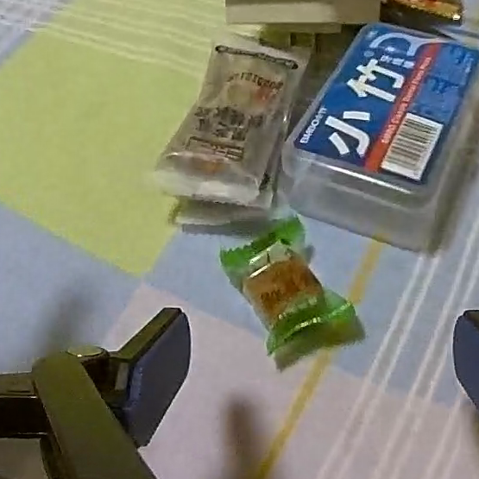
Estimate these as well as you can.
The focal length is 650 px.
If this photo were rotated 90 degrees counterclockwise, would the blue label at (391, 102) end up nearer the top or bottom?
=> top
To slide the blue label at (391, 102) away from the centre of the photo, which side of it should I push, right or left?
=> left
